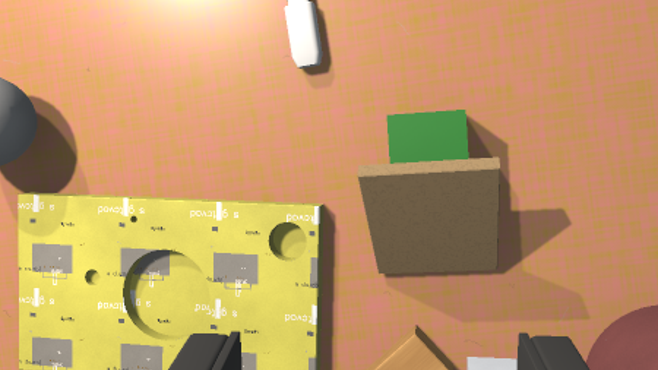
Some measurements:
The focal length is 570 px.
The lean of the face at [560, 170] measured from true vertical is 90°.
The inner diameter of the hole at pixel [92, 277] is 1.0 cm.
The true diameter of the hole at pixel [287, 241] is 2.3 cm.
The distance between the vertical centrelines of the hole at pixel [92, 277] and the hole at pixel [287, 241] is 12.3 cm.
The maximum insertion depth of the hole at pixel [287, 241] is 0.9 cm.
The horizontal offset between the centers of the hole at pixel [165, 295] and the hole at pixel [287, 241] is 8.2 cm.
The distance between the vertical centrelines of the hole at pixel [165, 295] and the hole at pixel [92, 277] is 4.7 cm.
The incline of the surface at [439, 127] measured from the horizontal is 0°.
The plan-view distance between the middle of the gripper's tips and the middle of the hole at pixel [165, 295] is 15.2 cm.
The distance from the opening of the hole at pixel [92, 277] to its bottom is 0.4 cm.
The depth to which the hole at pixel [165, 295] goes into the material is 0.8 cm.
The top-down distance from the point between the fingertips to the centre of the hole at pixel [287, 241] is 7.3 cm.
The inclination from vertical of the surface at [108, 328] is 90°.
